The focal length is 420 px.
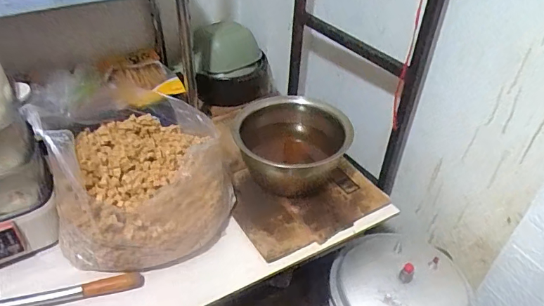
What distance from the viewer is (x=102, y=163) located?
82.3 centimetres

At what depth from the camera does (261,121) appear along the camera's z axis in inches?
43.59

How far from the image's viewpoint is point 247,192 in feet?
3.420

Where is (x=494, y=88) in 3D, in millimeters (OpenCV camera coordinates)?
(461, -133, 877)

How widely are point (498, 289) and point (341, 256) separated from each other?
353 millimetres

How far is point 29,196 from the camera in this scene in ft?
2.716

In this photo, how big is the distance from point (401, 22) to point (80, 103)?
1109 millimetres

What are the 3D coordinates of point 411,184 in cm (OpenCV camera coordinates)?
(37.6, 8.6, 113.9)

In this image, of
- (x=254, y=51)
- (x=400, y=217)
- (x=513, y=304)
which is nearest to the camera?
(x=513, y=304)

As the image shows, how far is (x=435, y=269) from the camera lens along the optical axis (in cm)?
94.4

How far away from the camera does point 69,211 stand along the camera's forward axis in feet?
2.530

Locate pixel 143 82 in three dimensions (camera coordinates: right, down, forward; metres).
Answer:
(-0.374, -0.206, 1.232)

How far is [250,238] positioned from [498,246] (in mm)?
565

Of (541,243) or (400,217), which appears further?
(400,217)

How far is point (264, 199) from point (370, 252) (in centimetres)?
27.6

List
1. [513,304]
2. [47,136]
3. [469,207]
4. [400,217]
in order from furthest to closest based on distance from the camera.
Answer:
[400,217], [469,207], [513,304], [47,136]

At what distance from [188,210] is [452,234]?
0.667 meters

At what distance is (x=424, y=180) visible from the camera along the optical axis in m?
1.106

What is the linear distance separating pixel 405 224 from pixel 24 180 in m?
0.924

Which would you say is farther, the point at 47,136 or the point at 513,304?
the point at 513,304

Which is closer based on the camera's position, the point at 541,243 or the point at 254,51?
the point at 541,243

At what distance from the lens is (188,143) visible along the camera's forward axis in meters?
0.940

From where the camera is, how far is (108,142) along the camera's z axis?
2.953 ft
